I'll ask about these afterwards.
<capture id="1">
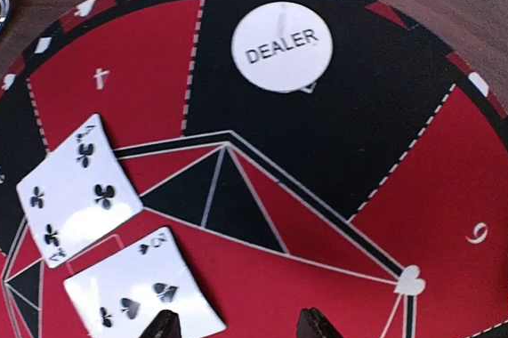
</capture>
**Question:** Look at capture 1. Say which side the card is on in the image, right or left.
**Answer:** Left

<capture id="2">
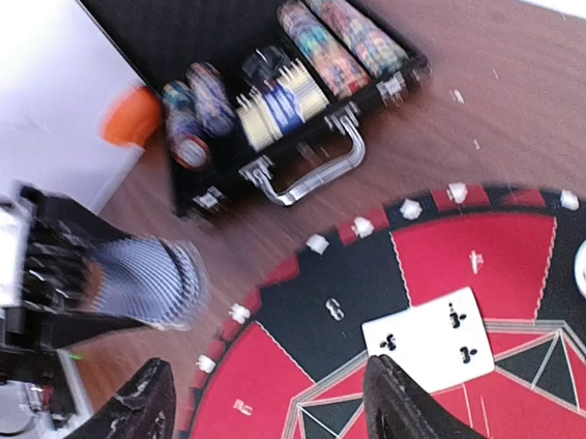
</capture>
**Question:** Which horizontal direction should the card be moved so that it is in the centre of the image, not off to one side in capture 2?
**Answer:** Left

